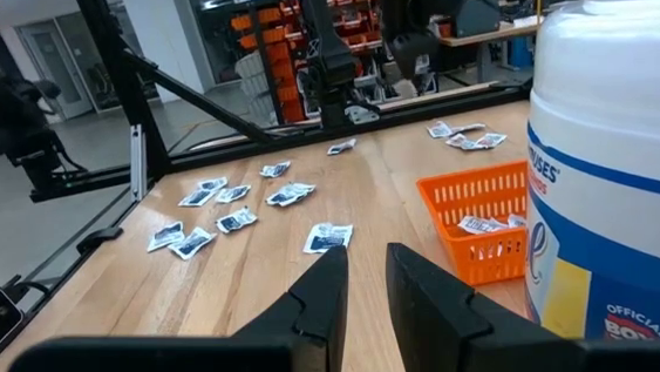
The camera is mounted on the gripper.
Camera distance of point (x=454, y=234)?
Roughly 14.6 in.
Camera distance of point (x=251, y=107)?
Roughly 120.5 in.
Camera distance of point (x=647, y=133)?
Roughly 3.4 in.
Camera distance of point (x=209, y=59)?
Roughly 190.9 in.
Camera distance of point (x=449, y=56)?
Roughly 96.1 in.
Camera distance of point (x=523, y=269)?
Roughly 11.8 in.
